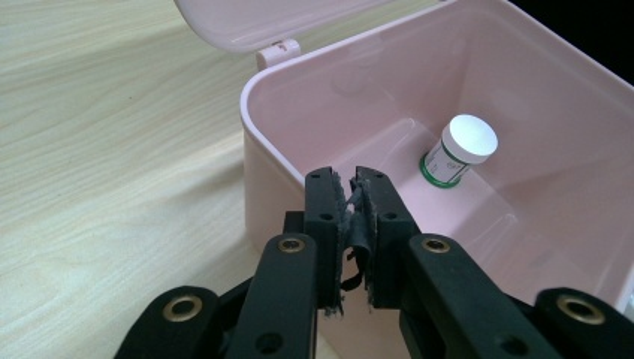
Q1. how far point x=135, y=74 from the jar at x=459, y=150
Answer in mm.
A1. Approximately 282 millimeters.

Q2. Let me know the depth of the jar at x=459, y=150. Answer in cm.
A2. About 24.5 centimeters from the camera.

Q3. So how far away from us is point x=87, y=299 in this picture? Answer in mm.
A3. It's 192 millimeters away.

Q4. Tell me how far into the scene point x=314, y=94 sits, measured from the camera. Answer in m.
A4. It's roughly 0.180 meters from the lens.

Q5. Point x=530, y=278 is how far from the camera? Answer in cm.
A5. It's about 25.1 centimeters away.

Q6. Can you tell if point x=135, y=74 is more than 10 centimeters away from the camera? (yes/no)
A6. Yes

